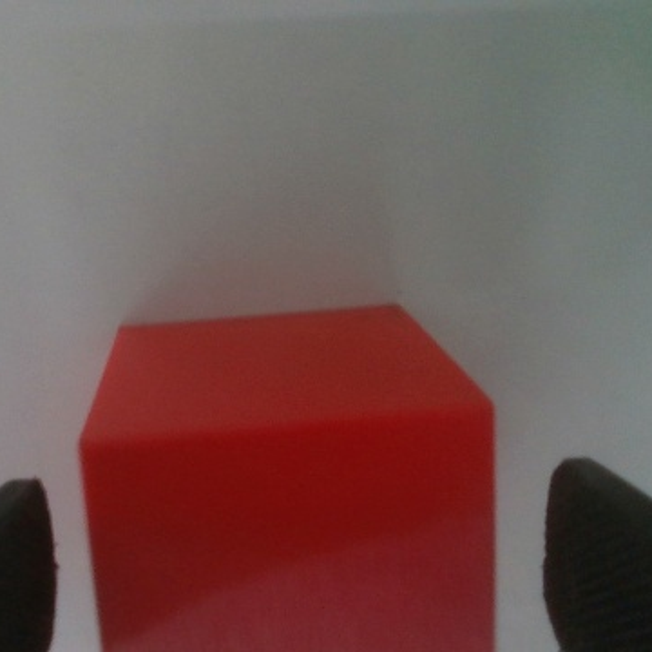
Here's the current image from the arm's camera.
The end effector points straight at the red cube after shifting 0.004 m left and 0.019 m up.
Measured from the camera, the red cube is 0.102 m away.
